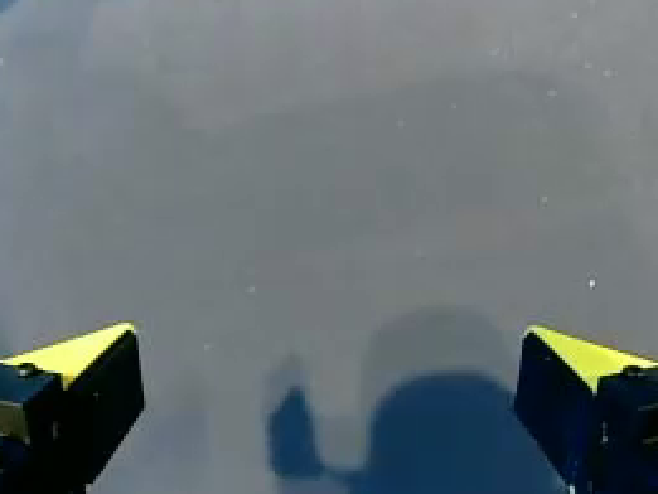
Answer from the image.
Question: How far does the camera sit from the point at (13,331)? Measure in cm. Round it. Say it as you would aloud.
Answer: twenty-nine centimetres

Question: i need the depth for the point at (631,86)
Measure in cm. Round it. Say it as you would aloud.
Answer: twenty-five centimetres

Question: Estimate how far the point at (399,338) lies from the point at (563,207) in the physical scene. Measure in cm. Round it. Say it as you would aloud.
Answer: ten centimetres

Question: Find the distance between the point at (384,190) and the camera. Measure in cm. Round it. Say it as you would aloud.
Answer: twenty-seven centimetres

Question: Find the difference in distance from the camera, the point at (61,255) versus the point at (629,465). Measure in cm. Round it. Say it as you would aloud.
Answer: twenty-two centimetres

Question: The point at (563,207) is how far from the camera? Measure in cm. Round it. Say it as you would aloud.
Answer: twenty-four centimetres

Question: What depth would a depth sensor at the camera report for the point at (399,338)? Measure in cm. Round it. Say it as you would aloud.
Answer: twenty-five centimetres

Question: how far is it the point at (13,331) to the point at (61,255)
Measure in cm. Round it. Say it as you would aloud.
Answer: six centimetres

